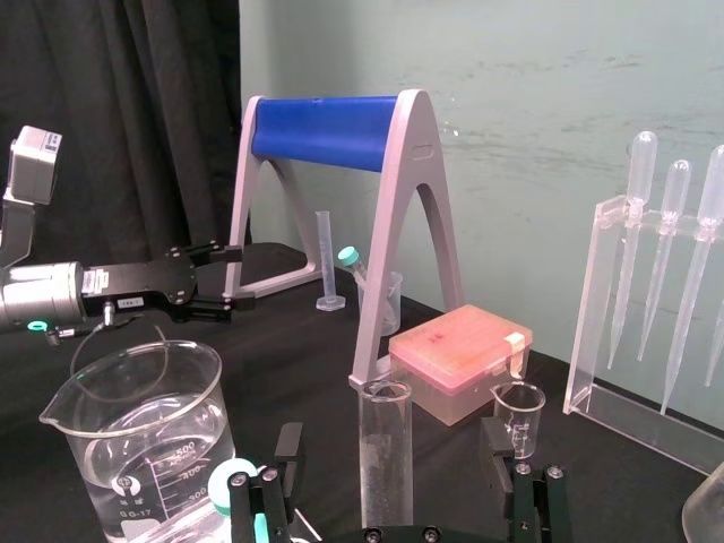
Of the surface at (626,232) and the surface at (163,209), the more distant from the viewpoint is the surface at (163,209).
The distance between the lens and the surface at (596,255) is 34 cm.
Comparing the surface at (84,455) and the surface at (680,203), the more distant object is the surface at (680,203).
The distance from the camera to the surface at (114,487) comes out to 24 cm.
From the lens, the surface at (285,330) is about 56 cm away.
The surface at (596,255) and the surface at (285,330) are 37 cm apart.
